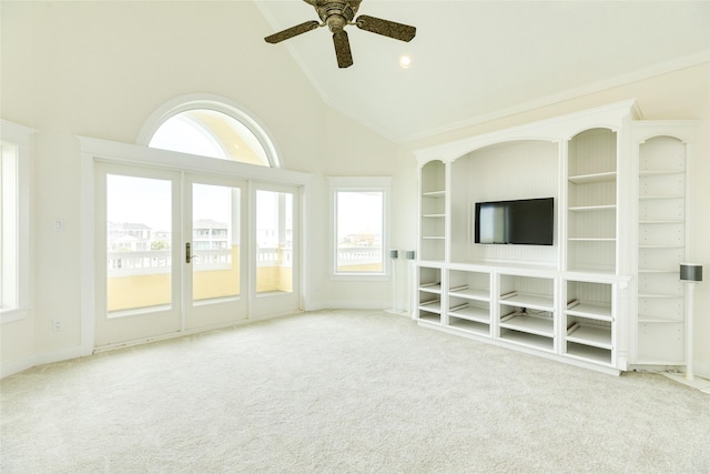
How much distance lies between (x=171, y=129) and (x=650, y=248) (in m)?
5.46

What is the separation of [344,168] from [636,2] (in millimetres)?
3926

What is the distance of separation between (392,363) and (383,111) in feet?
12.4

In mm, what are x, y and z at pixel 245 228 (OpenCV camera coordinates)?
(-1570, -127, 4836)

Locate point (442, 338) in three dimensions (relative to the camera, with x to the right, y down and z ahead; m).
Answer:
(1.08, 1.25, 4.18)

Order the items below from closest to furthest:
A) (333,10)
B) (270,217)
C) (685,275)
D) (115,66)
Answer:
(333,10), (685,275), (115,66), (270,217)

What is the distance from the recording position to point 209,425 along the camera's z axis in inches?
88.2

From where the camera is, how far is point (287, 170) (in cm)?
519

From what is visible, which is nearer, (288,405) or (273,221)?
(288,405)

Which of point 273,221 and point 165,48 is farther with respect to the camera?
point 273,221

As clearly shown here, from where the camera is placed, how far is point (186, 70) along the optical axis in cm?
415

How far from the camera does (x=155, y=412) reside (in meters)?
2.41

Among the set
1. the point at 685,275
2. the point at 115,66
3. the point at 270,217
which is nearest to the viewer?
the point at 685,275

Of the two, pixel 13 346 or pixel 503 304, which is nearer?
pixel 13 346

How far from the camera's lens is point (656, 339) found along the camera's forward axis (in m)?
3.25

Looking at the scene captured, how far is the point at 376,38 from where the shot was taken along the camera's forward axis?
421cm

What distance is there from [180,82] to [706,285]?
5926 millimetres

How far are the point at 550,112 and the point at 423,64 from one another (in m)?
1.66

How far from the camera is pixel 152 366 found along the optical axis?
323 cm

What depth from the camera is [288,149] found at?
5.27 m

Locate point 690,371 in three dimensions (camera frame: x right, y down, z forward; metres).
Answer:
(3.01, 1.20, 3.02)

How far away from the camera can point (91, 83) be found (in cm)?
349

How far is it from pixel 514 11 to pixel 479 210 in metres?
2.24
